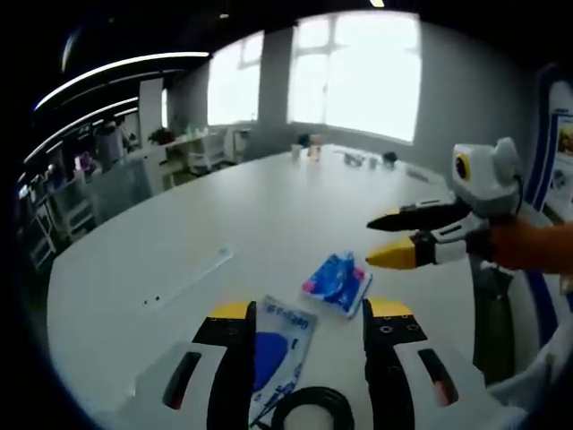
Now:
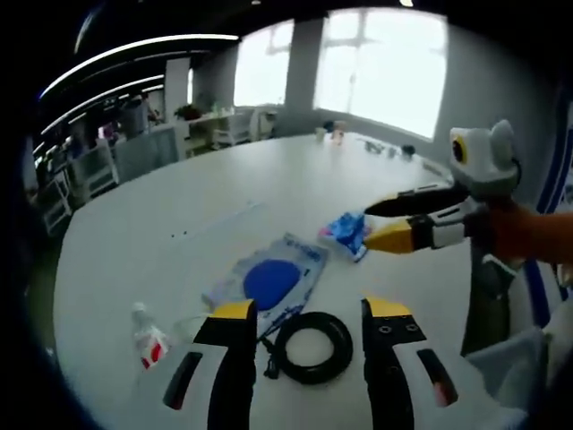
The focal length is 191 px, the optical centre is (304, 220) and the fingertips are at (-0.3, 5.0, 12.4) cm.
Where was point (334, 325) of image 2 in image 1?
[330, 398]
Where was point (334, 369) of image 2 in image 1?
out of view
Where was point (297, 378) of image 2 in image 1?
out of view
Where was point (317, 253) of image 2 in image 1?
[303, 319]
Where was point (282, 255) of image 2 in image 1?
[264, 326]
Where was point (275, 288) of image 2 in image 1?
[262, 365]
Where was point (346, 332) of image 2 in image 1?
[345, 402]
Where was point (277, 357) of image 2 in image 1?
out of view
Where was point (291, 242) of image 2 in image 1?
[272, 307]
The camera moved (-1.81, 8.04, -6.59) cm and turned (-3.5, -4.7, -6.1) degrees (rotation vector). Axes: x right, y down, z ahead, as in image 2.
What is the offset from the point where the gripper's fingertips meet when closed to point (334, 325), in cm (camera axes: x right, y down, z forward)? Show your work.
Match in image 1: (330, 398)
Lens distortion: too large to triangulate
Depth ≈ 24.9 cm
Right of the camera ≈ 4.4 cm
Down from the camera ≈ 15.5 cm
Offset = (right, down, depth) − fingertips = (4.4, 15.5, 24.9) − (-0.3, 5.0, 12.4) = (4.7, 10.5, 12.5) cm
Between the fingers? no
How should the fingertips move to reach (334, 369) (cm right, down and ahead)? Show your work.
Match in image 1: out of view, so can't triangulate
Depth ≈ 19.0 cm
Right of the camera ≈ 3.9 cm
Down from the camera ≈ 19.3 cm
Offset = (right, down, depth) − fingertips = (3.9, 19.3, 19.0) − (-0.3, 5.0, 12.4) = (4.2, 14.3, 6.6) cm
Between the fingers? no
